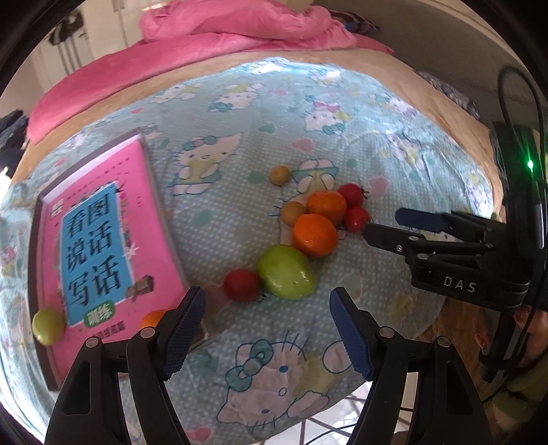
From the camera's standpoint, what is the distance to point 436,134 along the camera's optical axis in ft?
1.069

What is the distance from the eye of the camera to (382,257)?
0.196 m

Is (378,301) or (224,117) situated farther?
(224,117)

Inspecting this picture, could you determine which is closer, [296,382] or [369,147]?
[296,382]

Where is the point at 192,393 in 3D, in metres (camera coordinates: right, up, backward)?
(-0.066, -0.137, -0.134)

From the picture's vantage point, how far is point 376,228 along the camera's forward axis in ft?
0.500

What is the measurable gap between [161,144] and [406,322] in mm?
392

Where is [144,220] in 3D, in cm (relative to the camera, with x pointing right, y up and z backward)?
(-13.6, 1.5, -20.1)

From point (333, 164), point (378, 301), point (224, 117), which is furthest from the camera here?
point (224, 117)

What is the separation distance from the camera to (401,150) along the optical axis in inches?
11.33

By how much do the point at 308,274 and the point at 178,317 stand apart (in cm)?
11.2

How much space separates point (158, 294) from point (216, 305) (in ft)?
0.182

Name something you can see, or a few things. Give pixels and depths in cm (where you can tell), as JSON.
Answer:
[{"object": "small green fruit", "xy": [49, 325]}, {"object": "pink book", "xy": [99, 246], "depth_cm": 18.2}]

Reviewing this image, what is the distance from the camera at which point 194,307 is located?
9.8 centimetres

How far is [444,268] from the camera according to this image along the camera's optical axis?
84mm

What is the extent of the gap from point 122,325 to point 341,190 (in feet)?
0.877

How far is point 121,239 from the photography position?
18.9cm

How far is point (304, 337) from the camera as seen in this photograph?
0.163 meters
